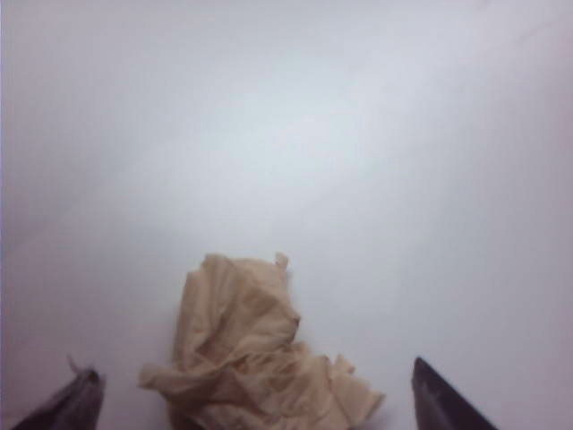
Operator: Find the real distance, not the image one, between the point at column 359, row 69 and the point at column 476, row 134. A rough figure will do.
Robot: Roughly 6 cm
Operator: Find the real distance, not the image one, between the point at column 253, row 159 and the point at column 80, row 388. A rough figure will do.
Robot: Roughly 11 cm
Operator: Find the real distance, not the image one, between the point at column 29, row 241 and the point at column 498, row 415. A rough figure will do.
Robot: Roughly 19 cm
